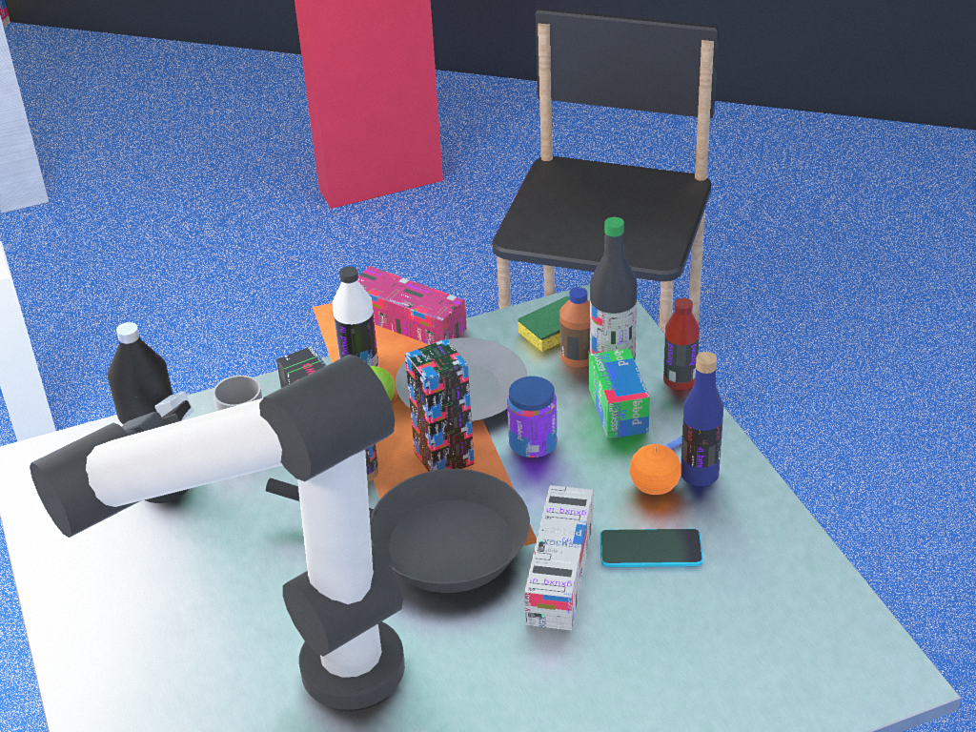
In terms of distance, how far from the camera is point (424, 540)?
234.4 cm

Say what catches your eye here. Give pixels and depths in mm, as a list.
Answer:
- bottle (702, 425): 2338 mm
- box (413, 307): 2696 mm

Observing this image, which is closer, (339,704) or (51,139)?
(339,704)

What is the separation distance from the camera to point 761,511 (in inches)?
93.27

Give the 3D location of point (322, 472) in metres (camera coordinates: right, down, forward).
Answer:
(-0.194, 0.125, 1.831)

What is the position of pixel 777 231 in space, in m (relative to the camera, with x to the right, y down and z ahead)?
(0.804, -0.375, 4.337)

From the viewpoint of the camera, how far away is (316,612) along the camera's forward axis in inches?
78.50

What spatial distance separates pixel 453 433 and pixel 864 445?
1.544m

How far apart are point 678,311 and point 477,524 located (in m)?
0.483

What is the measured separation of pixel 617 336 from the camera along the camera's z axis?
8.369 ft

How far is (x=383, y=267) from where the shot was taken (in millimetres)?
4281

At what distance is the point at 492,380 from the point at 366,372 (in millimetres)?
821

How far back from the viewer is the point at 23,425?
12.059ft

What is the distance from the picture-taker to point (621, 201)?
3.652 metres

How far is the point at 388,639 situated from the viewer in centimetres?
215.7

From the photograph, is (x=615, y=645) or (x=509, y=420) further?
(x=509, y=420)

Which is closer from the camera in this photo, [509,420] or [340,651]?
[340,651]

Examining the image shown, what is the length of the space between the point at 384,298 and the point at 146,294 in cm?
168.8
